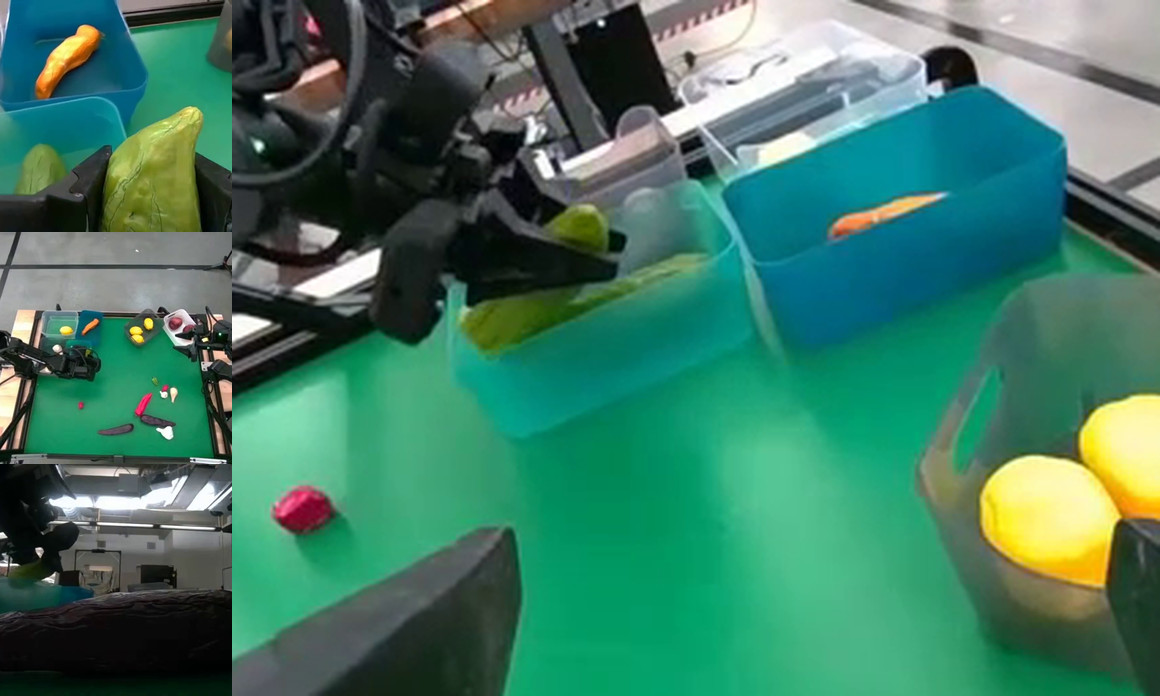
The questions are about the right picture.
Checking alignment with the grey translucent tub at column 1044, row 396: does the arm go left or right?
Right, no doubt.
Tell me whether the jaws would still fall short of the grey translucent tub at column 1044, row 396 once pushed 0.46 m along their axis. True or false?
false
